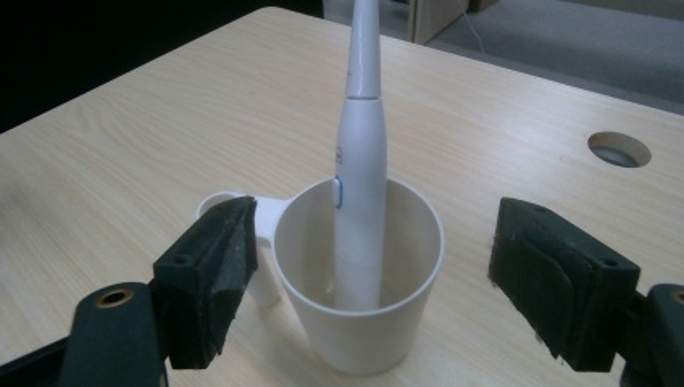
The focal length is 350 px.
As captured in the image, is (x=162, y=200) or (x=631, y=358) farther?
(x=162, y=200)

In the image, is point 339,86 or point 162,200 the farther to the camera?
point 339,86

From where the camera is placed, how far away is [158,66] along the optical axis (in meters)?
0.475

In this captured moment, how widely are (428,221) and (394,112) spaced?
23.2 cm

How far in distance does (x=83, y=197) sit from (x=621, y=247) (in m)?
0.449

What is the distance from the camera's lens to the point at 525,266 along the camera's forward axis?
8.4 cm

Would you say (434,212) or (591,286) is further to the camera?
(434,212)

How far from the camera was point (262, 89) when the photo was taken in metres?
0.419

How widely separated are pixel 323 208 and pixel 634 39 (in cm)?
215.7

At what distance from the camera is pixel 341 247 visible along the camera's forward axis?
0.172 m

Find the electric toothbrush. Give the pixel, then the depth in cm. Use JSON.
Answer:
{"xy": [360, 162], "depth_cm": 15.2}

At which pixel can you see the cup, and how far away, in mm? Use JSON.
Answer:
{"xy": [358, 341], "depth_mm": 156}

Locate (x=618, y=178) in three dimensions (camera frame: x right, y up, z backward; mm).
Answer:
(235, 14, -293)

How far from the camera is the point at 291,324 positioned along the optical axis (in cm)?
22.9

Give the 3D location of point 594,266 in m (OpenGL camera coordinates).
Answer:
(0.048, -0.014, -0.065)

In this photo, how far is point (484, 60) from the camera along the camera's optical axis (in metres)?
1.603

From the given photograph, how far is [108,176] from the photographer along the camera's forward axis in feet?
1.109

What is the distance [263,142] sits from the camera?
0.355 metres

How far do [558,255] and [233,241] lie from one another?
72mm
